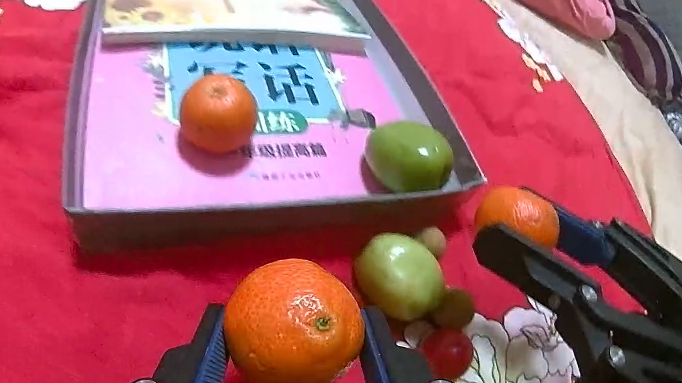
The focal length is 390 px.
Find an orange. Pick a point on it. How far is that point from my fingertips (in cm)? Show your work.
Where the fingertips would meet: at (297, 316), depth ~ 13.1 cm
Orange: at (293, 322), depth ~ 9.5 cm
Forward = object depth - fingertip depth = 9.5 - 13.1 = -3.6 cm
Right of the fingertips ~ -0.1 cm
Down from the fingertips ~ -0.8 cm
Straight-line distance = sqrt(forward**2 + right**2 + down**2) = sqrt((-3.6)**2 + (-0.1)**2 + (-0.8)**2) = 3.7 cm
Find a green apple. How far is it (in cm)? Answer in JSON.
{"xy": [398, 274], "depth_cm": 18.1}
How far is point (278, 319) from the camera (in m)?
0.096
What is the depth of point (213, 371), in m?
0.095
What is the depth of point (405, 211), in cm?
20.4
